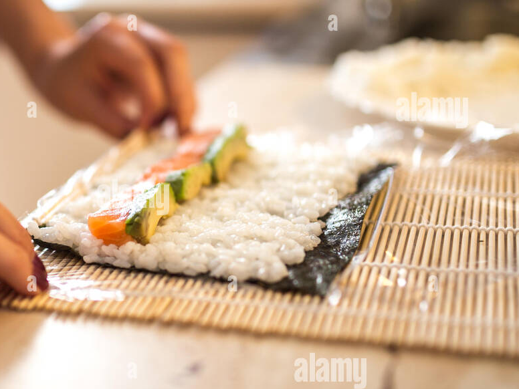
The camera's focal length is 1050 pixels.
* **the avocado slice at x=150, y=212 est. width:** 0.016 m
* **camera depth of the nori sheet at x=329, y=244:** 0.513 m
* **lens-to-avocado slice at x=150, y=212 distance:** 0.516 m
